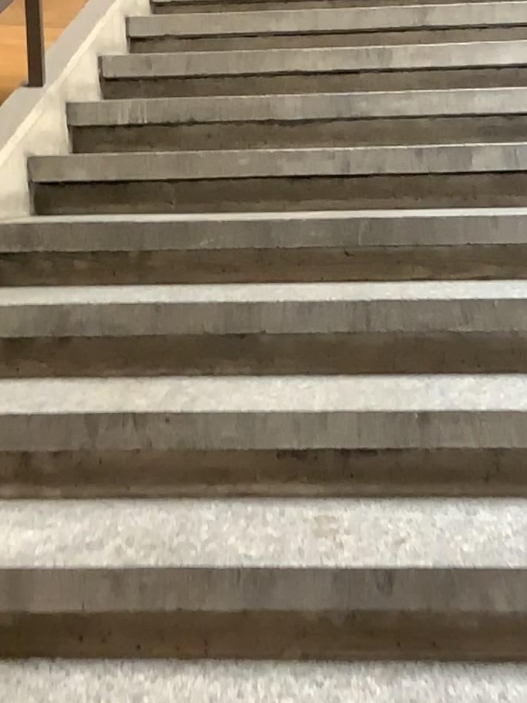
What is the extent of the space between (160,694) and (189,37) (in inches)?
100

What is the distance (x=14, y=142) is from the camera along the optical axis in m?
3.07

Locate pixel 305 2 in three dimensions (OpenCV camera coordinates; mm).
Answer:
(134, -1152, 4016)

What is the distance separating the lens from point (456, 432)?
2095 mm

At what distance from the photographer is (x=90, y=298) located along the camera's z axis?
8.62 feet

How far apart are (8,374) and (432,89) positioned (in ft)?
5.05

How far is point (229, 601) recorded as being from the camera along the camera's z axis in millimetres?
1829

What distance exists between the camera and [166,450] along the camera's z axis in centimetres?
219

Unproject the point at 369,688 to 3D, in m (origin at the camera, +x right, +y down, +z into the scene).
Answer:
(0.15, 0.45, 1.73)

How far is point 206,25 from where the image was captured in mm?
3914

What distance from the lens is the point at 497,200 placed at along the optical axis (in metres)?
2.82

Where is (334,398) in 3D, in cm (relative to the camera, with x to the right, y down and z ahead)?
(13, 8, 222)

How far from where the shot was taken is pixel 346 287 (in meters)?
2.60

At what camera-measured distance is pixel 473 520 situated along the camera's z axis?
1932 mm
